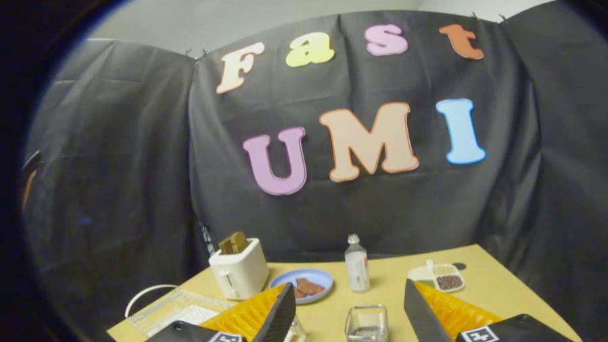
Is the blue plate at pixel [308, 274] in excess of 100 cm from the lens? Yes or no? -> No
Is the spot at [281, 215] nearer the camera than the counter at pixel [508, 296], or is it the reverse? -> counter at pixel [508, 296]
camera to the spot at [299, 141] distance pls
Report lengths in centimetres. No need to be exact. -> 96
need distance the blue plate at pixel [308, 274] to the counter at pixel [508, 296]
Report lengths in centimetres. No need to be exact. -> 64
How far is the spot at [367, 63] from where the picture was taken? Report lengths in centimetres. No need to be exact. -> 88
